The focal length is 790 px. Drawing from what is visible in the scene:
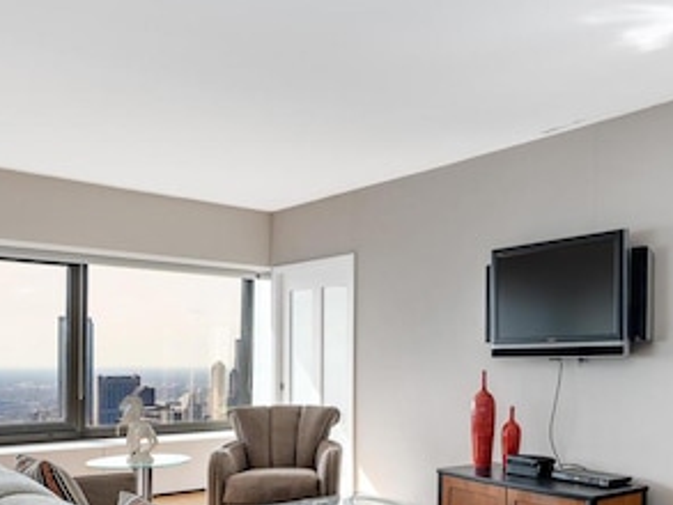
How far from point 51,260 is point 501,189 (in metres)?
3.58

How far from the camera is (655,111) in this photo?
3919mm

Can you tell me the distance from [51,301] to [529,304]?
392 centimetres

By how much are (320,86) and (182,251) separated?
123 inches

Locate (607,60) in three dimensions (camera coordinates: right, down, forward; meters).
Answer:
(1.17, -0.83, 3.39)

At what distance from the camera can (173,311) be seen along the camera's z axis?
279 inches

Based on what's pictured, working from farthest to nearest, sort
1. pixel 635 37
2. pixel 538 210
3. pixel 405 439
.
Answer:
pixel 405 439 > pixel 538 210 > pixel 635 37

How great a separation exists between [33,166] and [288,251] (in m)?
1.97

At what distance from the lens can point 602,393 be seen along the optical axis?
4.00 meters

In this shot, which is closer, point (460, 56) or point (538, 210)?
point (460, 56)

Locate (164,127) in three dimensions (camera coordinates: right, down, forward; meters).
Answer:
(-0.93, -0.68, 4.88)

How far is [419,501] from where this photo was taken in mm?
5180

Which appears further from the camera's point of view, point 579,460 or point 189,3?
point 579,460

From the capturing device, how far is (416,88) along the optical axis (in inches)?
154

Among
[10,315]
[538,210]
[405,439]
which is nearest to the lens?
[538,210]

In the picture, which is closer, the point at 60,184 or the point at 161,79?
the point at 161,79

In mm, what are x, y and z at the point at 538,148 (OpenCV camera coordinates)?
(1182, -611, 4599)

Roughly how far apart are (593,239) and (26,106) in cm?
302

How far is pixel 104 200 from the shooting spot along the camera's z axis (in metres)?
6.49

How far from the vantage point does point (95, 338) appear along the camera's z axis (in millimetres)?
6714

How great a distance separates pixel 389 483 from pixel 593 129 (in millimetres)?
2833

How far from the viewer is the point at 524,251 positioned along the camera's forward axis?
14.4 feet

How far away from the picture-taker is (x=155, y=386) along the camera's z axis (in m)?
6.90
